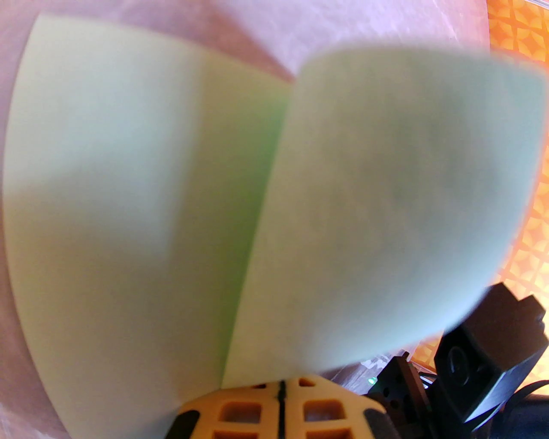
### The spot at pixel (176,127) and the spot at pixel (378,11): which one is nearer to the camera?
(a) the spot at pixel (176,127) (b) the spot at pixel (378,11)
(a) the spot at pixel (176,127)

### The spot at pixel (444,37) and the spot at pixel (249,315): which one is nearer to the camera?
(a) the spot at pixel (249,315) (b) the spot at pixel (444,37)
(a) the spot at pixel (249,315)

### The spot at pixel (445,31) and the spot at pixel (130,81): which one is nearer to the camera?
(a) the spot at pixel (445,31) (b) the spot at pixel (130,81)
(b) the spot at pixel (130,81)

